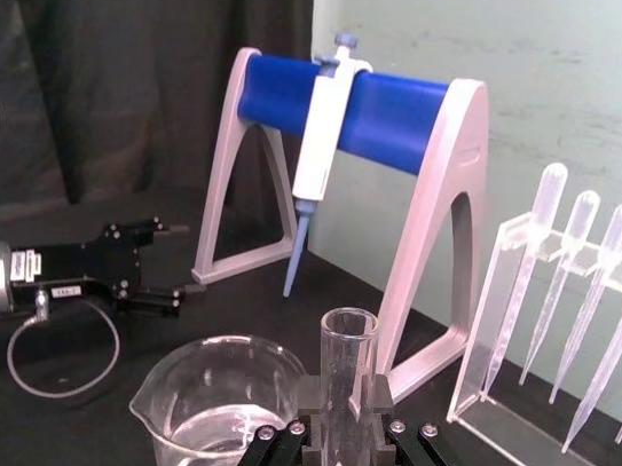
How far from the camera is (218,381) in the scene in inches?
12.01

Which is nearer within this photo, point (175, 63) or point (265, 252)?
point (265, 252)

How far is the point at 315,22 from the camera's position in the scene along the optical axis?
89.3cm

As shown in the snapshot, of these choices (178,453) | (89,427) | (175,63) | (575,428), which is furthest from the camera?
(175,63)

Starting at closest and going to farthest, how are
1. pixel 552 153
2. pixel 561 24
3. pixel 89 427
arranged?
pixel 89 427 < pixel 561 24 < pixel 552 153

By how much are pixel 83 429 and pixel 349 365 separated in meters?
0.324

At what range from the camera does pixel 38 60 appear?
65.9cm

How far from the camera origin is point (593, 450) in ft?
1.213

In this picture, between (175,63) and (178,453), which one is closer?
(178,453)

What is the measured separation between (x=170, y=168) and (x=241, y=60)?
1.319 ft

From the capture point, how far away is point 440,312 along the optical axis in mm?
891

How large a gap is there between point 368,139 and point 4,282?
1.009ft

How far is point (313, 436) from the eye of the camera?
0.458ft

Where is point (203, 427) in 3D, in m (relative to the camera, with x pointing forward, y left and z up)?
(0.306, 0.074, -0.135)

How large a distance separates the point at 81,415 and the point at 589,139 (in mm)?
692

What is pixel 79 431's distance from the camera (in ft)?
1.187

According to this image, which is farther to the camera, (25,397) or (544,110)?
(544,110)

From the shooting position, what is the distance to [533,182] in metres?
0.693

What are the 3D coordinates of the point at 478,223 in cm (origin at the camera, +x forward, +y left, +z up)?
(38.7, -14.3, 0.8)

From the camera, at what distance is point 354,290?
58.8 cm

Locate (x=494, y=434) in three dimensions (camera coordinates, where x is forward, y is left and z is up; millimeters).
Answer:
(370, -153, -169)

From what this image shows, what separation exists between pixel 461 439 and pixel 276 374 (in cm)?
18.2

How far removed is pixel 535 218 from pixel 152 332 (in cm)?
38.5
